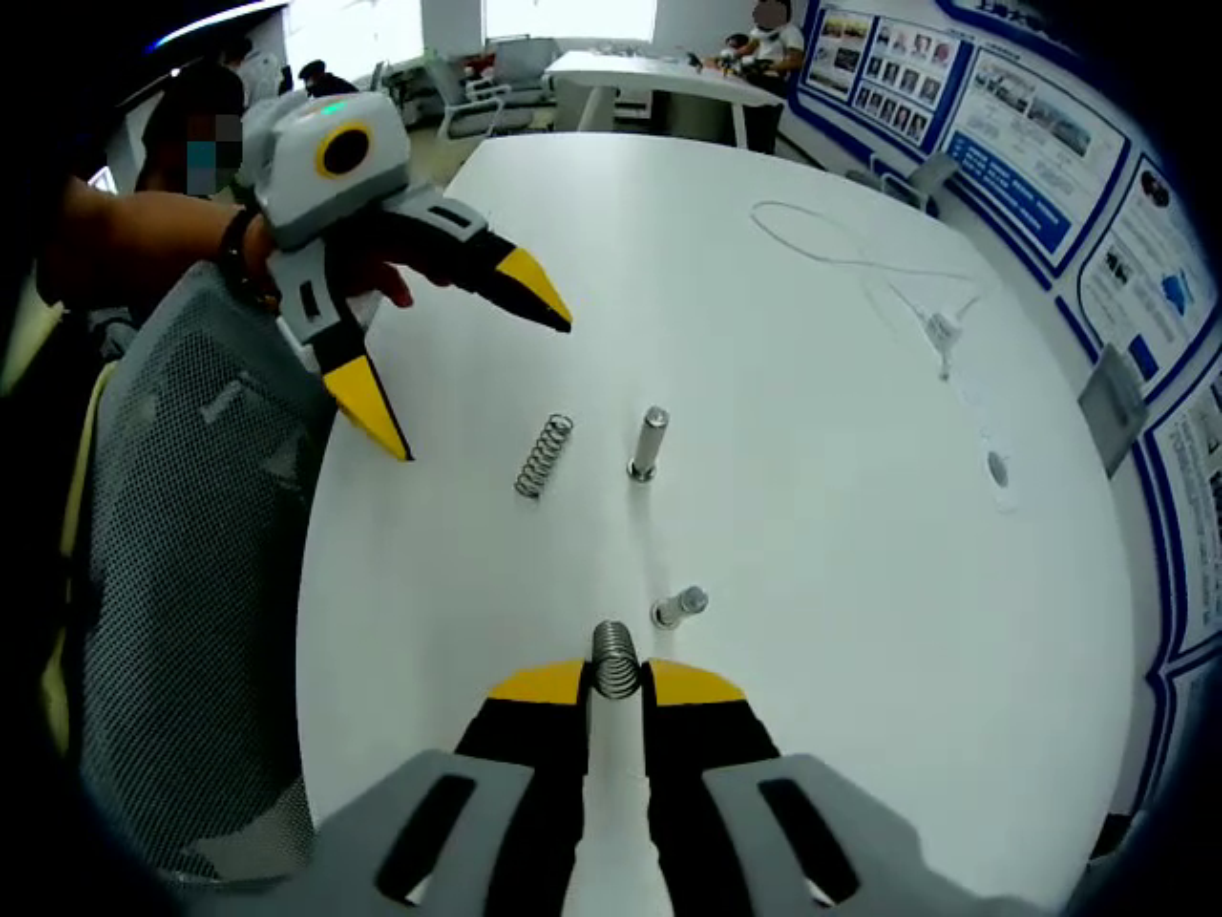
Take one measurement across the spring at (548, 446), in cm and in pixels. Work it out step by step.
True span: about 5.6 cm
Endpoints: (524, 495), (564, 415)
Span in the image = sqrt((564 - 524)^2 + (495 - 415)^2) = 89 px
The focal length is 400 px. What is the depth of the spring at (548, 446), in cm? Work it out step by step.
Distance = focal length * true span / span in the image = 400 * 5.6 / 89 = 25.2 cm
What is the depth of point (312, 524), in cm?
20.8
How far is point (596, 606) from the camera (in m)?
0.206
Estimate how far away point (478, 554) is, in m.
0.212
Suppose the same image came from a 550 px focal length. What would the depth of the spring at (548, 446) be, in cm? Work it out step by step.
Distance = focal length * true span / span in the image = 550 * 5.6 / 89 = 34.6 cm
